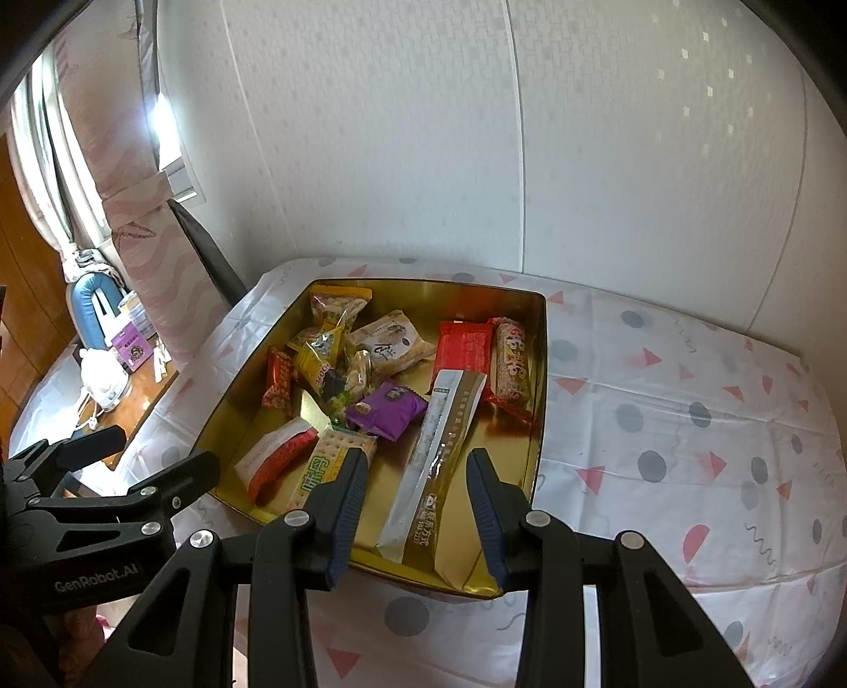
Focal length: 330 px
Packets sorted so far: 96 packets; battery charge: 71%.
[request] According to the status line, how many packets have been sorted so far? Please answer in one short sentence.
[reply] A total of 96 packets have been sorted so far.
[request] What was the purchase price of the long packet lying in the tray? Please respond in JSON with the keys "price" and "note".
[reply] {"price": null, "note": "The purchase price cannot be determined from the photo."}
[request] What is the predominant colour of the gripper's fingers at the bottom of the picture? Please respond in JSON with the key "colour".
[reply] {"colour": "black"}
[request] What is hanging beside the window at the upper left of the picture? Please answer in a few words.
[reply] A curtain.
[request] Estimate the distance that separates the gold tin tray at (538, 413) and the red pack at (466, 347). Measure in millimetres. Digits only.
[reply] 110
